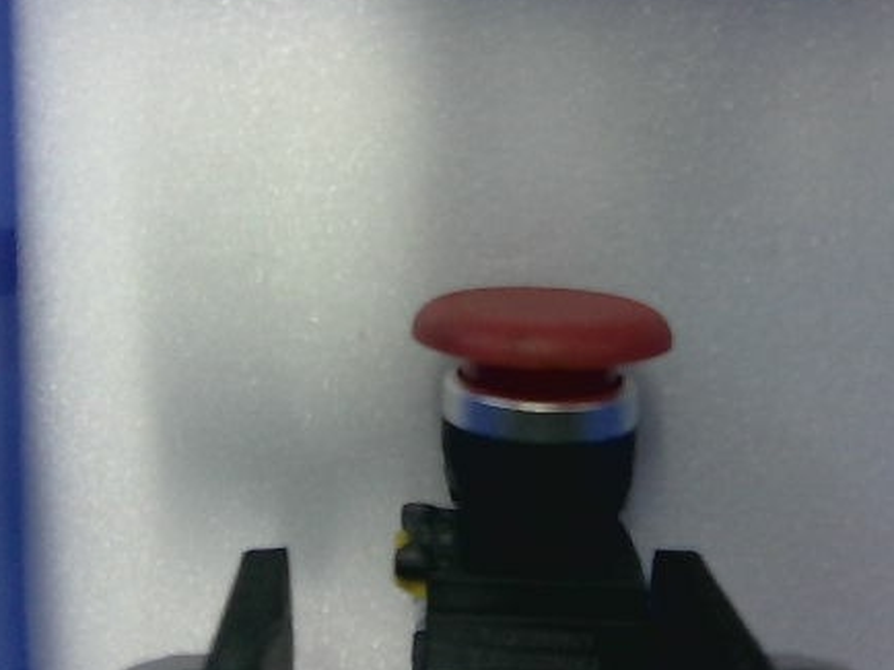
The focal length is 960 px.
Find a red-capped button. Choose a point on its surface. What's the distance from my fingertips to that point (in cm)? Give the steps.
Where the fingertips would meet: pixel (483, 596), depth ≈ 16.0 cm
Red-capped button: pixel (530, 343), depth ≈ 13.2 cm
Ahead = object depth − fingertip depth = 13.2 − 16.0 = -2.8 cm
Right of the fingertips ≈ 0.4 cm
Down from the fingertips ≈ -4.5 cm
Straight-line distance = √(ahead² + right² + down²) = √((-2.8)² + 0.4² + (-4.5)²) = 5.3 cm
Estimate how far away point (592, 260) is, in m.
0.16
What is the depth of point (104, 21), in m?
0.17
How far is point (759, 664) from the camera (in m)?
0.12
